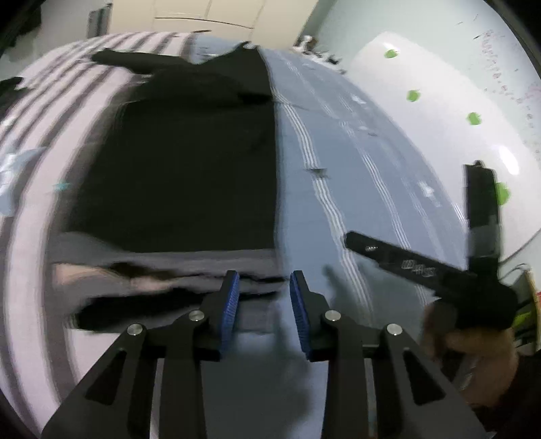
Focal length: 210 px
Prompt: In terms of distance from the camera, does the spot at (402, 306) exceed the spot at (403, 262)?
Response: Yes.

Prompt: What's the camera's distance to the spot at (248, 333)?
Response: Looks like 172 mm.

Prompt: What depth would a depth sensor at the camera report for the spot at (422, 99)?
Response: About 663 mm.

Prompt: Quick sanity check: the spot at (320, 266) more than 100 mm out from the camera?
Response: Yes.

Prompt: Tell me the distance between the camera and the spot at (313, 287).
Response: It's 218 mm away.

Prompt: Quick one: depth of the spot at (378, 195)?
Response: I'd say 371 mm.

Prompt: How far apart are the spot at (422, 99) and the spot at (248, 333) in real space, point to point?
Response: 1171 mm or so.

